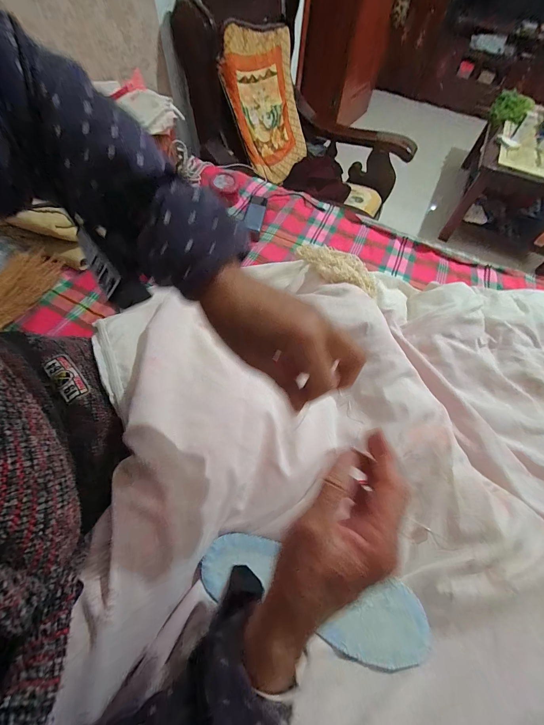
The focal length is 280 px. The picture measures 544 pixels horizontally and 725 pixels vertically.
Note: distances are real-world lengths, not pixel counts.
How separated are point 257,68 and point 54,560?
1.517 meters

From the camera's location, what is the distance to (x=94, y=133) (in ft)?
0.601

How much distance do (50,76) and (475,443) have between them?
0.676 m

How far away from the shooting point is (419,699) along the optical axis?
0.252 meters

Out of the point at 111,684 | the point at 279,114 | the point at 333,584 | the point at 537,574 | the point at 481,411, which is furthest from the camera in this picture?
the point at 279,114

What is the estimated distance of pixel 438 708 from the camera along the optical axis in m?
0.247

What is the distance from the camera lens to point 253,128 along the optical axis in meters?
1.103

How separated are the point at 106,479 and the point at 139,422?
0.067m

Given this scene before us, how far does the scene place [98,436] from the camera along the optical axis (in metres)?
0.294

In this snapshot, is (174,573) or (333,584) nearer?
(333,584)

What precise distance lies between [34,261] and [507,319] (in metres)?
1.073

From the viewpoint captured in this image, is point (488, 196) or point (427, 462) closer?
point (427, 462)

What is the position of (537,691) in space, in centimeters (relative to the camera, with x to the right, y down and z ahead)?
(23.9, 29.6, 25.2)

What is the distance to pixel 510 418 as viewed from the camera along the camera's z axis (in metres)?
0.531

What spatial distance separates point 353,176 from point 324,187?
0.269m

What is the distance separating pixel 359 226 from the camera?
0.857 meters

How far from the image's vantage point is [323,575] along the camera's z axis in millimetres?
167

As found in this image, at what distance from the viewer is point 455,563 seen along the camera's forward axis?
1.022 ft

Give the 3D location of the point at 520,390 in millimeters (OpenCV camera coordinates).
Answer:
(496, 56, 556)

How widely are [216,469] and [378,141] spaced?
174.6 cm

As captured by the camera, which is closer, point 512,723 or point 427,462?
point 512,723

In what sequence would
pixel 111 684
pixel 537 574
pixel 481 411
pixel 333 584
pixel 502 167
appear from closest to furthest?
1. pixel 333 584
2. pixel 111 684
3. pixel 537 574
4. pixel 481 411
5. pixel 502 167

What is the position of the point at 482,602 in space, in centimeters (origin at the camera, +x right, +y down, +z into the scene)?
(22.3, 25.4, 29.6)
